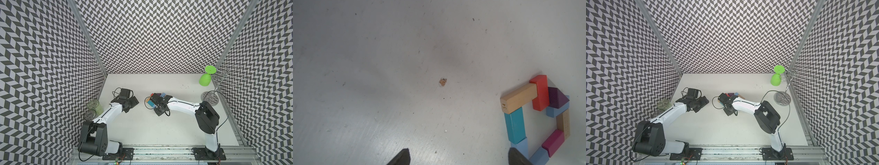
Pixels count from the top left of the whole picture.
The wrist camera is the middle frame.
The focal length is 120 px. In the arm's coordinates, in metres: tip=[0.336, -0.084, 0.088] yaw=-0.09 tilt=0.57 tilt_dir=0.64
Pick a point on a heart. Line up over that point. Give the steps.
Heart: pixel (519, 98)
Spot straight below the gripper: (428, 117)
Offset right in the picture ~ 0.157 m
Offset up in the picture ~ 0.013 m
Picture right, in the arm's axes = (cos(yaw), sin(yaw)) = (cos(-0.09), sin(-0.09)) = (0.996, -0.090)
Picture up, in the arm's axes = (-sin(yaw), cos(yaw)) = (0.090, 0.996)
Move = offset right * picture right + offset up * picture up = 0.157 * (0.996, -0.090) + 0.013 * (0.090, 0.996) = (0.158, -0.001) m
Goal = tip + move = (0.336, -0.084) + (0.158, -0.001) = (0.494, -0.085) m
Length of the move = sqrt(0.158**2 + (-0.001)**2) = 0.158 m
Lined up already (within 0.02 m)? 0.158 >= 0.02, so no
